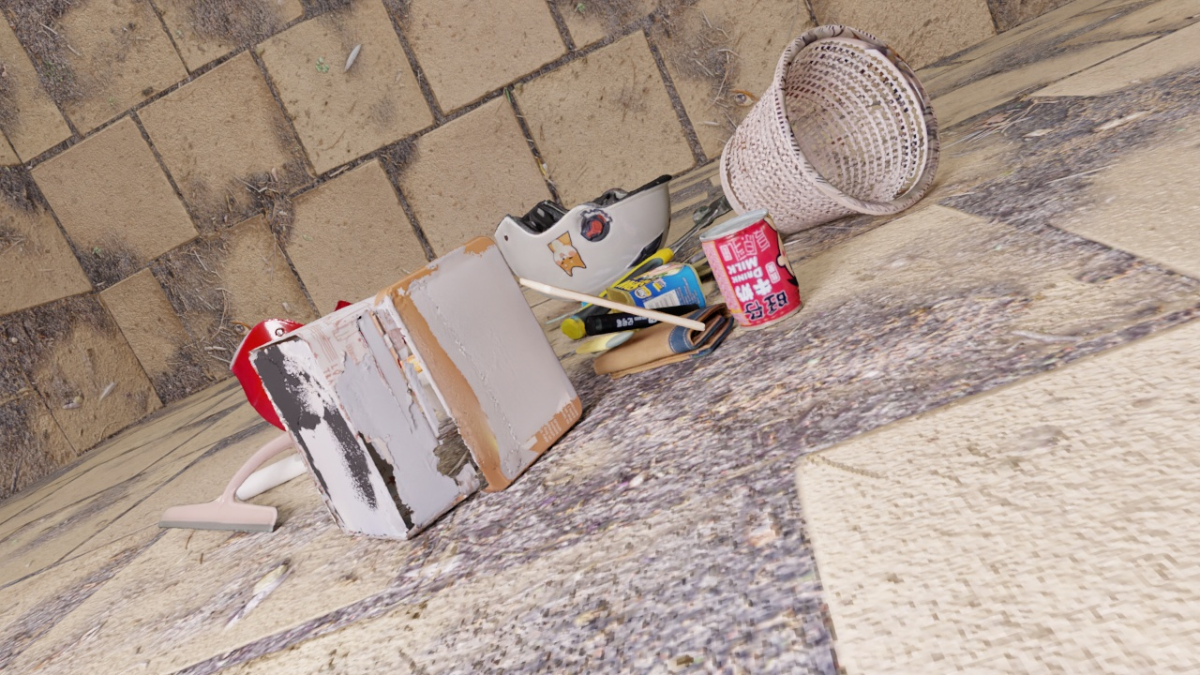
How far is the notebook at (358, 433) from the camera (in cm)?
119.2
